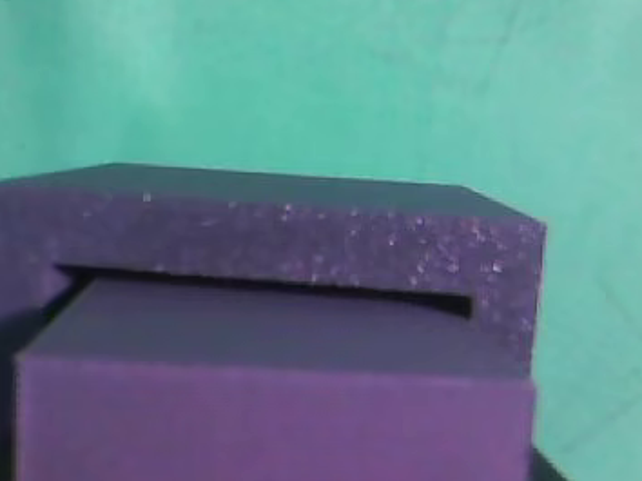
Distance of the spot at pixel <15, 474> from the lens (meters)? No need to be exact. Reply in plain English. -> The distance between the lens and the spot at pixel <15, 474> is 0.09 meters.
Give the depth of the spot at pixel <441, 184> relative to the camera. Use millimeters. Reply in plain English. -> Looking through the camera, the spot at pixel <441, 184> is about 208 millimeters away.
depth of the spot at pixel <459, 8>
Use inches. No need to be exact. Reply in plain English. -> In this image, the depth of the spot at pixel <459, 8> is roughly 8 inches.
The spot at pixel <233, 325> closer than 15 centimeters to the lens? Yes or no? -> yes
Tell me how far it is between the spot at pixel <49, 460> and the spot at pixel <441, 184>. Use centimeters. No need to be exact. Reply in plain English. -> As the crow flies, the spot at pixel <49, 460> to the spot at pixel <441, 184> is 14 centimeters.
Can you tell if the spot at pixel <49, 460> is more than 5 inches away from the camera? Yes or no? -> no
